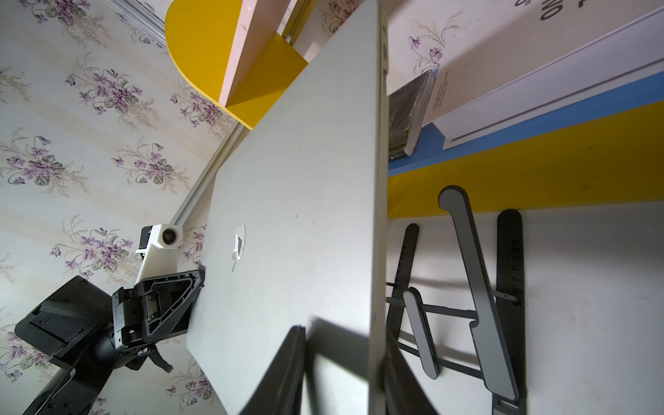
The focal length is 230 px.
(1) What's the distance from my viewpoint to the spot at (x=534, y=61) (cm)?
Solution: 19.4
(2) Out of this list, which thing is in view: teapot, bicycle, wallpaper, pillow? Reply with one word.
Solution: Wallpaper
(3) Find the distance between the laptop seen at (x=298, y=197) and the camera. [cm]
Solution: 12.5
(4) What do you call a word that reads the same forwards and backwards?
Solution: A palindrome
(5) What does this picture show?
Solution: A gripper is holding a flat silver panel that looks like a closed laptop, next to shelving with a black folding stand, in a room with patterned walls.
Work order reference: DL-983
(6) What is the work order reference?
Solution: The work order reference is DL-983.
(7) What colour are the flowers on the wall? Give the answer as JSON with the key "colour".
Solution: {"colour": "purple"}
